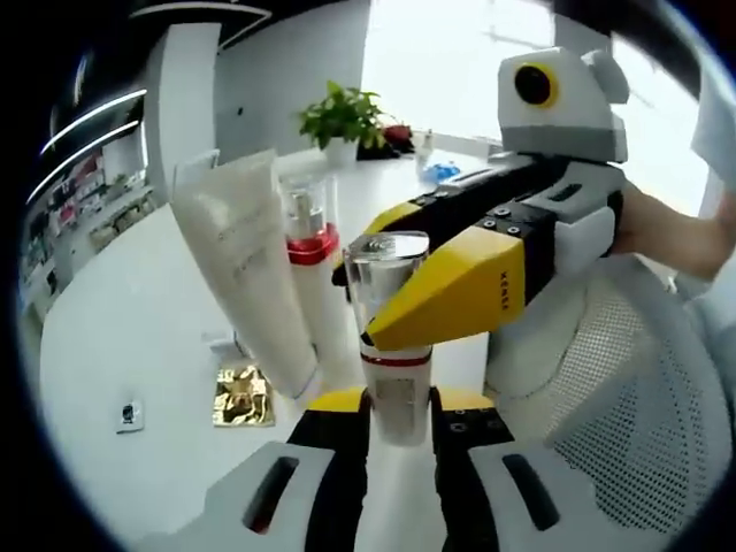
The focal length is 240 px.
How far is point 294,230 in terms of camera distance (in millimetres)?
127

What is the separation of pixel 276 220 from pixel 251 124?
2990mm

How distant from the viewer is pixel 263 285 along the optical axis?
0.104 m

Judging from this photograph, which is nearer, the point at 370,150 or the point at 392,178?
the point at 392,178

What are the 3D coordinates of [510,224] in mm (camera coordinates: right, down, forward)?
(35, -17, 65)

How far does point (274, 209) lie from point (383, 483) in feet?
0.618

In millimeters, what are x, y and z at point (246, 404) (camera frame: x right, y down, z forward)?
(-128, 106, 167)

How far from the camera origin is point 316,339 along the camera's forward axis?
0.173 meters

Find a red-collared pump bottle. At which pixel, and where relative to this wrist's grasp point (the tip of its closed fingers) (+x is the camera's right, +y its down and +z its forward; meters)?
(314, 276), offset (-0.043, -0.055, 0.015)

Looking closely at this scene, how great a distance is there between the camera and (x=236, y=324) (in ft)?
0.324

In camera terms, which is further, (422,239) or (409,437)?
(409,437)

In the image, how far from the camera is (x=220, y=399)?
0.164 metres

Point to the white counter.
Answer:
(127, 311)

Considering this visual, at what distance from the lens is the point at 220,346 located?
190mm

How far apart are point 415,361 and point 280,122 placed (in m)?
2.819

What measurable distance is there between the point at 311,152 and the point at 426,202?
151.1cm

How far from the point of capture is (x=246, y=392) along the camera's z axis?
176 millimetres

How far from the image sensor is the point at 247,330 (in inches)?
4.06

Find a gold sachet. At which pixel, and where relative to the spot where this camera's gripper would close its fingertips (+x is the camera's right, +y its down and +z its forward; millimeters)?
(242,397), offset (-132, 52, 47)

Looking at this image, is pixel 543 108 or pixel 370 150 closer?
pixel 543 108
